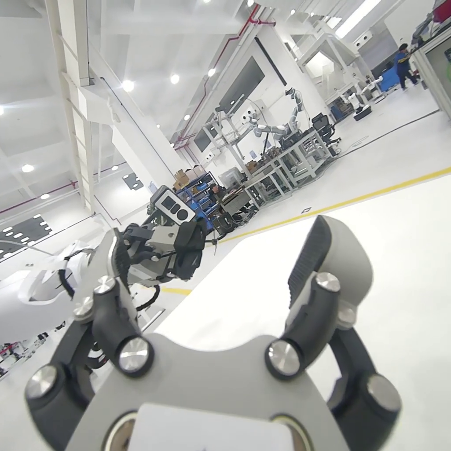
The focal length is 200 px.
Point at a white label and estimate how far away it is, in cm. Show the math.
Location: (167, 434)
Edges: (132, 434), (291, 434)
Apparent size = 291 - 132 = 159 px
Real size ≈ 4.0 cm
Depth = focal length · real size / apparent size = 200 · 4.0 / 159 = 5.0 cm
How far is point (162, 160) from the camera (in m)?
4.220
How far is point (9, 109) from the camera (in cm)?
400.3
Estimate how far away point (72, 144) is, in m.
5.452
